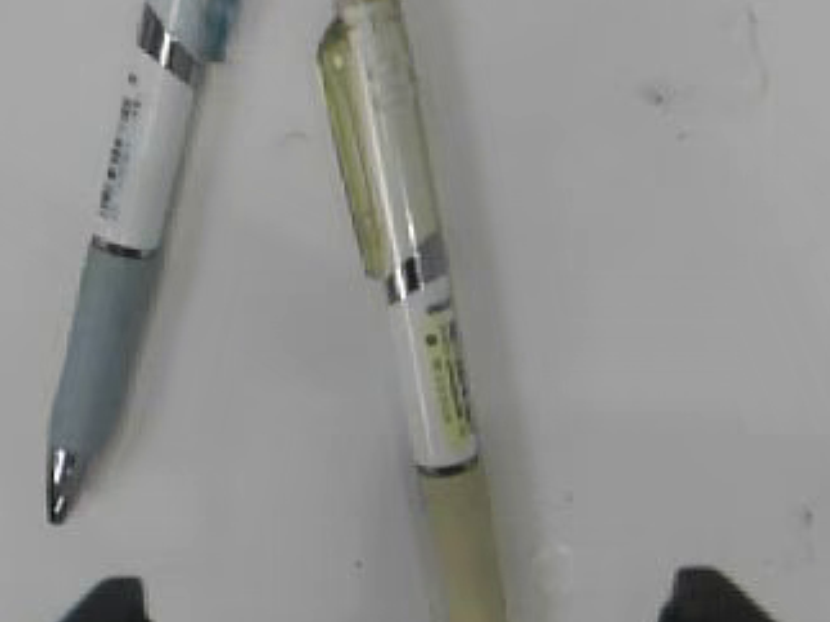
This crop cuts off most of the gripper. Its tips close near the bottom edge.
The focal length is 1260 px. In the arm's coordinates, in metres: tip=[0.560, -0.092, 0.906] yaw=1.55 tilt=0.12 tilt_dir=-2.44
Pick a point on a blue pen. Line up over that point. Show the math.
Blue pen: at (155, 137)
Where the gripper would land: (437, 288)
Offset right in the picture ≈ -0.049 m
Offset up in the picture ≈ 0.025 m
Picture right, in the arm's axes = (cos(yaw), sin(yaw)) = (cos(1.55), sin(1.55)) = (0.021, 1.000)
Picture up, in the arm's axes = (-sin(yaw), cos(yaw)) = (-1.000, 0.021)
Move = offset right × picture right + offset up × picture up = -0.049 × (0.021, 1.000) + 0.025 × (-1.000, 0.021) = (-0.026, -0.048) m
Goal = tip + move = (0.560, -0.092) + (-0.026, -0.048) = (0.534, -0.140) m
Length of the move = √((-0.026)² + (-0.048)²) = 0.055 m
Lined up already (within 0.02 m)? 0.055 ≥ 0.02, so no
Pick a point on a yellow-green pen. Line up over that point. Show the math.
Yellow-green pen: at (412, 322)
Where the gripper would land: (437, 288)
Offset right in the picture ≈ -0.004 m
Offset up in the picture ≈ -0.006 m
Picture right, in the arm's axes = (cos(yaw), sin(yaw)) = (cos(1.55), sin(1.55)) = (0.021, 1.000)
Picture up, in the arm's axes = (-sin(yaw), cos(yaw)) = (-1.000, 0.021)
Move = offset right × picture right + offset up × picture up = -0.004 × (0.021, 1.000) + (-0.006) × (-1.000, 0.021) = (0.006, -0.004) m
Goal = tip + move = (0.560, -0.092) + (0.006, -0.004) = (0.566, -0.096) m
Length of the move = √(0.006² + (-0.004)²) = 0.007 m
Lined up already (within 0.02 m)? 0.007 < 0.02, so yes
